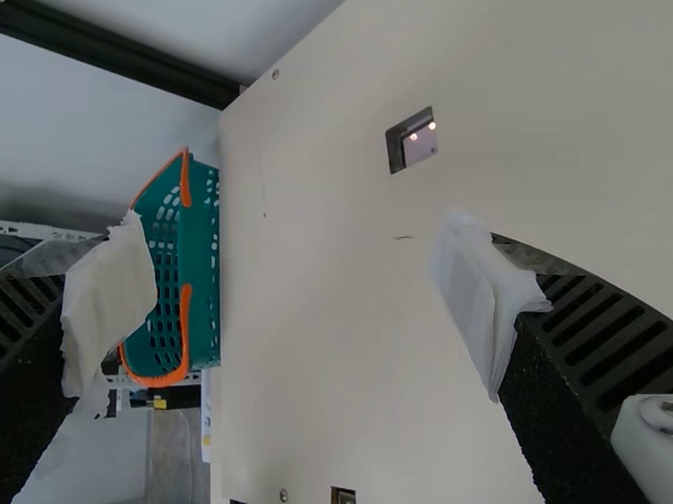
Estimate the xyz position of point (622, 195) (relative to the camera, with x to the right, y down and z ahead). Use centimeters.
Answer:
(20.0, -3.9, 33.9)

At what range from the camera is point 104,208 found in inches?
51.65

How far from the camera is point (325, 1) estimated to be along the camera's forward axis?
646 millimetres

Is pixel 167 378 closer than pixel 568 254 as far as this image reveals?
No

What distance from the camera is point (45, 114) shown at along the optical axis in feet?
2.814

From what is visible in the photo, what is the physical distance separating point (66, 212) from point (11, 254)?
249mm

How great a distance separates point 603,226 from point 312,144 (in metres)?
0.365

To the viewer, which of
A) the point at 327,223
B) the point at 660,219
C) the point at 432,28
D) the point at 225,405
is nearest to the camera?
the point at 660,219

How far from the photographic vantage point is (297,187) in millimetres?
622

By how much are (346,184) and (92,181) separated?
85.4 centimetres

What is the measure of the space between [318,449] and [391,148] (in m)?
0.343

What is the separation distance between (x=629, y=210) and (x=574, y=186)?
0.043 metres

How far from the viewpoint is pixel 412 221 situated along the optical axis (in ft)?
1.563

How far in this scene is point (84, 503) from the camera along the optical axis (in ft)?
7.961

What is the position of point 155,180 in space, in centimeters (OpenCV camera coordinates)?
(-34.6, -13.8, 90.4)

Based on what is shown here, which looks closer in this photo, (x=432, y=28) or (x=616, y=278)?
(x=616, y=278)

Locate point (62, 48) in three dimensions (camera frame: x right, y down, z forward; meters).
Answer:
(-0.376, -0.280, 0.638)

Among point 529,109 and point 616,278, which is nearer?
point 616,278

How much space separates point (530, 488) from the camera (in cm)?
36.1

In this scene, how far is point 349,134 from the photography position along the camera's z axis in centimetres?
55.8

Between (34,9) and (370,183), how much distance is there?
1.646 feet

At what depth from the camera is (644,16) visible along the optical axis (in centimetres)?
33.9

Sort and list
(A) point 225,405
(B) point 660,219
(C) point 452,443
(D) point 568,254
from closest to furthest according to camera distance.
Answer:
(B) point 660,219 < (D) point 568,254 < (C) point 452,443 < (A) point 225,405
